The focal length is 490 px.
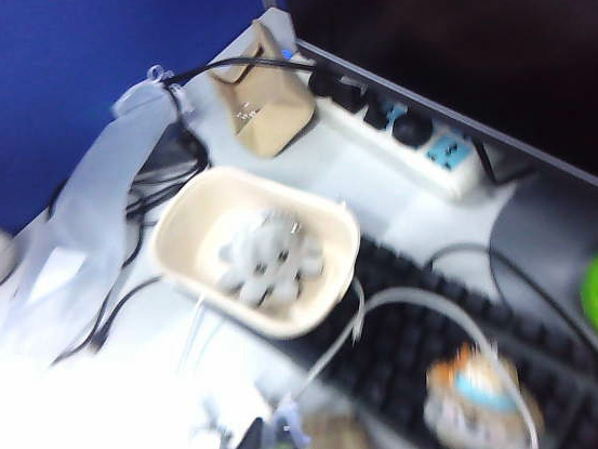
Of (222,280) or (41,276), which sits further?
(41,276)

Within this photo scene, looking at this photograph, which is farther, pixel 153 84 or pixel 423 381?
pixel 153 84

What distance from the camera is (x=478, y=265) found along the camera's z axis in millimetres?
443

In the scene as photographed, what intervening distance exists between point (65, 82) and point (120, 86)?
2.59 inches

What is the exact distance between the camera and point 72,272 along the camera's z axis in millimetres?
520

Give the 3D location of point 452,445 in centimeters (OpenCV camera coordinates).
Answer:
(10.3, 14.8, 32.6)

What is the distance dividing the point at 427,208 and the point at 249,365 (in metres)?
0.229

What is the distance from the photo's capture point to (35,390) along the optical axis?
1.599ft

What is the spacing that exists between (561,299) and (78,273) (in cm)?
46.1

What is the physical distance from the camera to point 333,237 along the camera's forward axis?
1.373 feet

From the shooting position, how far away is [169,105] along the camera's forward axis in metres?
0.565

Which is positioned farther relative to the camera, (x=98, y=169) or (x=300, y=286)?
(x=98, y=169)

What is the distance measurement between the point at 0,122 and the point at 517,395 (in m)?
0.537

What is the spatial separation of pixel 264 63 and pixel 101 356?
0.340 m

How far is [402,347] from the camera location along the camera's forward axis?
0.388 m

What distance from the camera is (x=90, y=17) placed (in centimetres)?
53.8

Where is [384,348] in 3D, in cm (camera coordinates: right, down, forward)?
(6.8, 10.0, 39.1)

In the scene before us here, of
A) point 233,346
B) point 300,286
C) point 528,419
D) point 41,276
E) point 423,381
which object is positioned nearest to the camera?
point 528,419

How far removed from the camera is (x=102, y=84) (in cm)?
58.4

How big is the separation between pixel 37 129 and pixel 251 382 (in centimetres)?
36.4

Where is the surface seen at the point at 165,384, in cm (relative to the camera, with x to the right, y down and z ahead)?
(-12.3, 14.8, 46.0)

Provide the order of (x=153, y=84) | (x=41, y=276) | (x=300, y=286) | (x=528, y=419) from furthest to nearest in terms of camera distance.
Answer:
1. (x=153, y=84)
2. (x=41, y=276)
3. (x=300, y=286)
4. (x=528, y=419)

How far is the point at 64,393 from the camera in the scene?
479 millimetres
